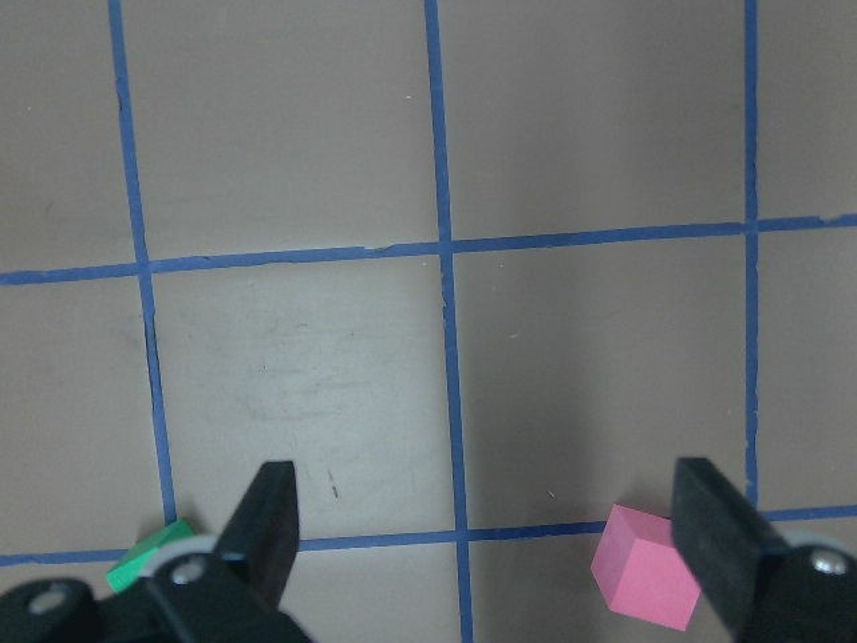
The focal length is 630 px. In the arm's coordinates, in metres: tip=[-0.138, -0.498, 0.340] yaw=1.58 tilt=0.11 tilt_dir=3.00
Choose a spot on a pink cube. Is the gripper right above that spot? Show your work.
Pink cube: at (647, 583)
Spot straight below the gripper: (456, 328)
Error right in the image ≈ 0.135 m
Error up in the image ≈ -0.181 m
Image right, in the arm's axes = (cos(yaw), sin(yaw)) = (cos(1.58), sin(1.58)) = (-0.009, 1.000)
Image up, in the arm's axes = (-sin(yaw), cos(yaw)) = (-1.000, -0.009)
Move = error right · image right + error up · image up = 0.135 · (-0.009, 1.000) + (-0.181) · (-1.000, -0.009) = (0.180, 0.137) m
Target = tip + move = (-0.138, -0.498) + (0.180, 0.137) = (0.042, -0.361) m
Distance to move = √(0.180² + 0.137²) = 0.226 m
Lined up (within 0.02 m)? 0.226 ≥ 0.02, so no
